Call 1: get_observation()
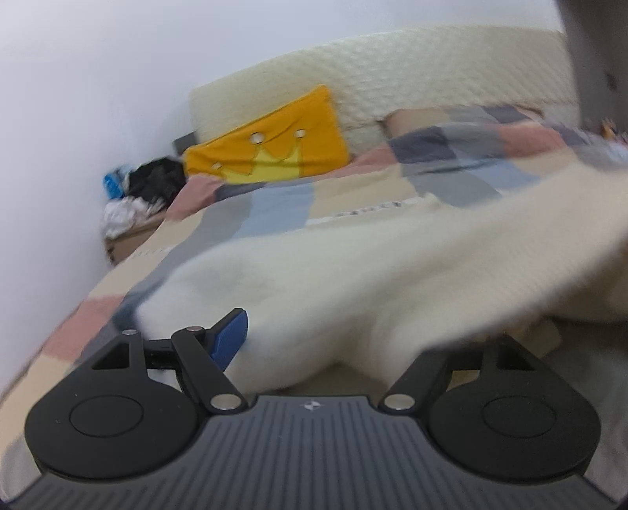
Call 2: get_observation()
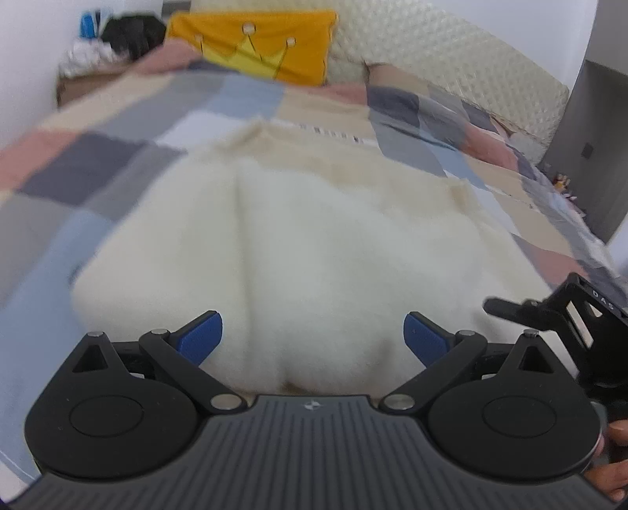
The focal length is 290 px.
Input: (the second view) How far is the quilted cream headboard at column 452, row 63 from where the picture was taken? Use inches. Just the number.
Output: 37.2
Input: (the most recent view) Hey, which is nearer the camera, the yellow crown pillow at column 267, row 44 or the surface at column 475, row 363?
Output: surface at column 475, row 363
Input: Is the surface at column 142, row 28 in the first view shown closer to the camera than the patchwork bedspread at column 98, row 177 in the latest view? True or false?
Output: False
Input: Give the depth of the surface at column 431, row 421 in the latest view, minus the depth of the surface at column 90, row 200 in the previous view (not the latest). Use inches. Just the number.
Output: -37.9
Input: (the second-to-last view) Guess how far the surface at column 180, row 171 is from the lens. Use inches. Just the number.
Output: 44.2
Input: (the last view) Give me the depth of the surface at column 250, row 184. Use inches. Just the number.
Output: 10.5
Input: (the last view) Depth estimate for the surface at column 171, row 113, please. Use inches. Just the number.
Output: 20.0
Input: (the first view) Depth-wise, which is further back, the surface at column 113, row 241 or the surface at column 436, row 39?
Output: surface at column 113, row 241
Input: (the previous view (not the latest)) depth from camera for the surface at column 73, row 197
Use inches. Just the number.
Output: 36.4
